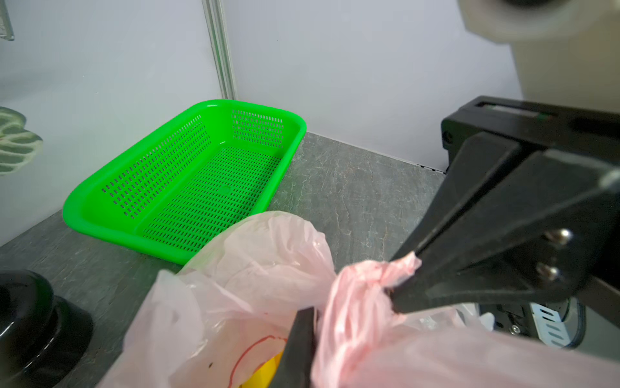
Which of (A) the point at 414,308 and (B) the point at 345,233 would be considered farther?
(B) the point at 345,233

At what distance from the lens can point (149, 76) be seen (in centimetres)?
50.7

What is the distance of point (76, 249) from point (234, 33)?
0.599m

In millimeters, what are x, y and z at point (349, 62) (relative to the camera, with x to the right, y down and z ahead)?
(94, -306, 553)

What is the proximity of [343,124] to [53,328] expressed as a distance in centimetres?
64.8

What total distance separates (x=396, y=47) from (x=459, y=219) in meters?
0.549

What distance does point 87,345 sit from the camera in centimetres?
26.7

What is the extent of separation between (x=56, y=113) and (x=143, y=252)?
34.8 cm

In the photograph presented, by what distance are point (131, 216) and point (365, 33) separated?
0.597 metres

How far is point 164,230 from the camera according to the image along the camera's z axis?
385mm

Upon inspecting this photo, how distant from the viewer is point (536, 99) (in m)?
0.094

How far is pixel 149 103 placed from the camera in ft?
1.724

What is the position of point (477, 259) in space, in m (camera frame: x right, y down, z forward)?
(0.055, 0.021, 0.072)

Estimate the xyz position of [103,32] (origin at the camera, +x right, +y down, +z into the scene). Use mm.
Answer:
(-393, -280, 410)

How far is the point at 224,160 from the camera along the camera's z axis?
524 mm

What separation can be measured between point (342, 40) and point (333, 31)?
2.9 centimetres

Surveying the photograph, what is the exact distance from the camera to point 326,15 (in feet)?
1.692

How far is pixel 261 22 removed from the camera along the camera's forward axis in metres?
0.579

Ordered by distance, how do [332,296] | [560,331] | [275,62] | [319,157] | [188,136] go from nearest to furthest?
[332,296]
[560,331]
[188,136]
[319,157]
[275,62]

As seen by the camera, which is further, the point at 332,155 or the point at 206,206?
the point at 332,155

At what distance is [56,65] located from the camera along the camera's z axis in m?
0.369

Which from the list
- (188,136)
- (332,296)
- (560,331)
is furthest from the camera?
(188,136)

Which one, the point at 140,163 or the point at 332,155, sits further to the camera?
the point at 332,155
